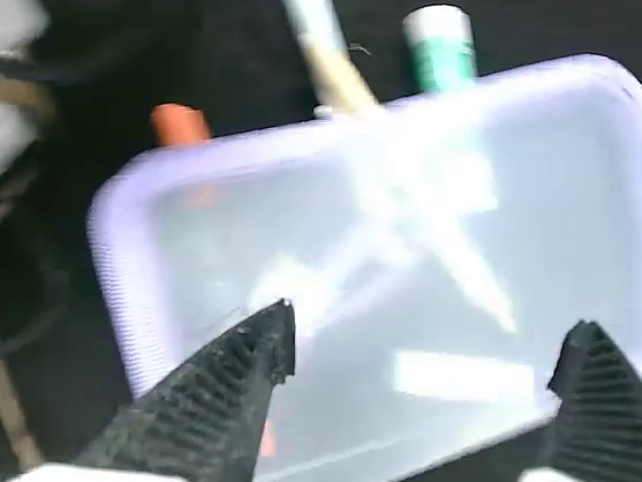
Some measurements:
The camera sees pixel (74, 81) at a depth of 21.1 centimetres.
The straight-line distance between pixel (338, 374) and pixel (589, 457) is 14.2 centimetres.
As the crow flies, pixel (246, 106) to pixel (22, 228) is 10.0 centimetres.
The range offset of pixel (632, 111) beyond pixel (589, 457) is 15.9 centimetres.
Pixel (22, 228) has a depth from the camera of 20.4 centimetres.
From where the picture was taken, pixel (338, 374) is about 21.9 centimetres away.
